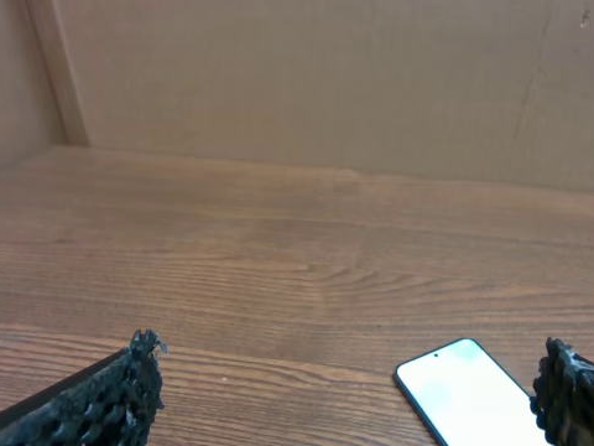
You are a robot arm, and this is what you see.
Image vertical correction to aim the jaws at the phone:
Down.
the phone sideways distance from gripper:
0.078 m right.
forward distance from fingertips along the gripper's axis to the phone:
0.122 m.
